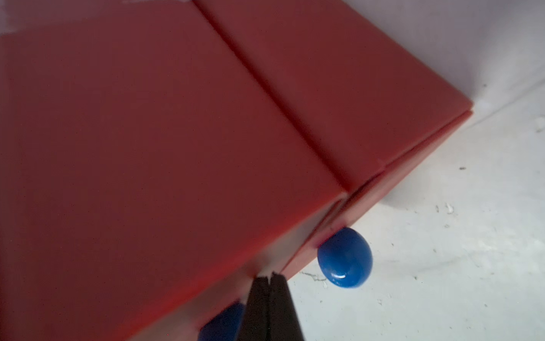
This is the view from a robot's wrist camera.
distance from the surface at (138, 216) to the surface at (439, 41) is roughly 0.126 meters
From the viewpoint of this photo, the surface at (439, 41) is 0.104 meters away.
From the camera's viewpoint, the farther of the surface at (524, 282) and the surface at (138, 216) is the surface at (524, 282).
The surface at (209, 56) appears at a camera distance of 0.085 meters.
The surface at (293, 222) lies at roughly 0.069 meters from the camera.
From the viewpoint of this photo, the surface at (441, 247) is 0.147 meters away.
The picture puts the surface at (343, 306) at a depth of 0.268 meters.
